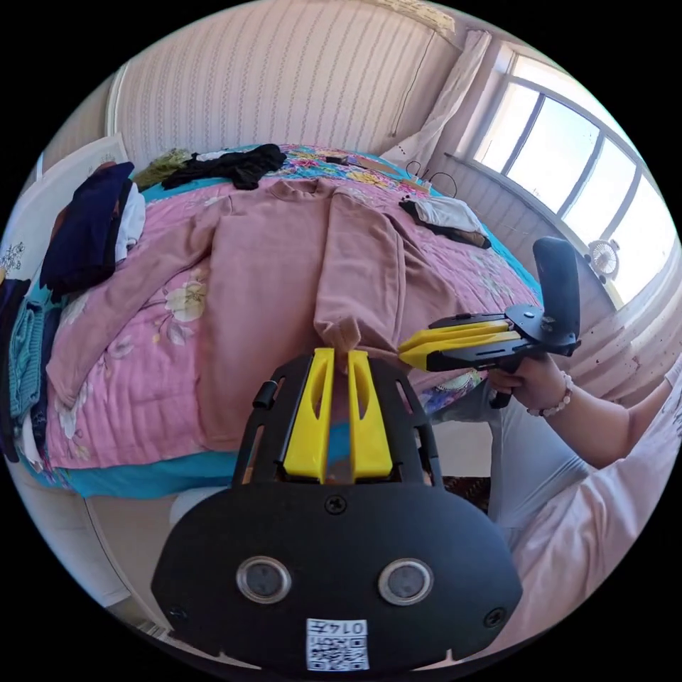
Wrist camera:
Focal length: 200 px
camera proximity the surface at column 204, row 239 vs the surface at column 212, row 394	The surface at column 212, row 394.
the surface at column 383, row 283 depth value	36.4 cm.
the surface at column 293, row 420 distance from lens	7.6 cm.
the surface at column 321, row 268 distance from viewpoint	36.4 cm.
